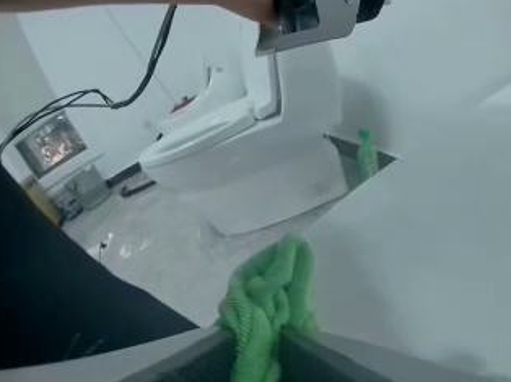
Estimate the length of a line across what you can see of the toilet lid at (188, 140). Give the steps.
True span: about 43.7 cm
Opposite edges: (142, 163), (252, 109)
Span in pixels = sqrt((252 - 142)^2 + (163 - 109)^2) = 123 px
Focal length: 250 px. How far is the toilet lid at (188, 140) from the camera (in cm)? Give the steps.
Depth = focal length * true span / span in pixels = 250 * 43.7 / 123 = 88.8 cm
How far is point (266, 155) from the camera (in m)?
0.863
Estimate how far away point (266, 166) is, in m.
0.905
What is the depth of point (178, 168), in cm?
82.9
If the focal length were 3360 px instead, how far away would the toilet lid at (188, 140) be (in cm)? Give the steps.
Depth = focal length * true span / span in pixels = 3360 * 43.7 / 123 = 1193.8 cm
